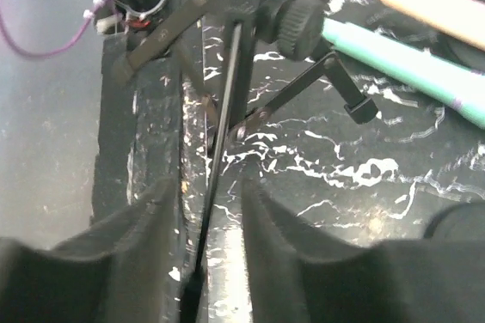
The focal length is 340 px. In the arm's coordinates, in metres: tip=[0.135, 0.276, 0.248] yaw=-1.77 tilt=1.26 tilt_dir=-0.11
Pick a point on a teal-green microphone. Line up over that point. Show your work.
Teal-green microphone: pixel (451, 83)
Going straight down, the gripper lands at: (271, 236)
Error right in the image ≈ 0.185 m
Error up in the image ≈ 0.130 m
Image right, in the arm's axes = (cos(yaw), sin(yaw)) = (cos(-1.77), sin(-1.77)) = (-0.198, -0.980)
Image up, in the arm's axes = (-sin(yaw), cos(yaw)) = (0.980, -0.198)
Move = error right * image right + error up * image up = 0.185 * (-0.198, -0.980) + 0.130 * (0.980, -0.198) = (0.091, -0.207) m
Goal = tip + move = (0.135, 0.276) + (0.091, -0.207) = (0.226, 0.069) m
Length of the move = sqrt(0.091^2 + (-0.207)^2) = 0.226 m
Lined up already (within 0.02 m)? 0.226 >= 0.02, so no
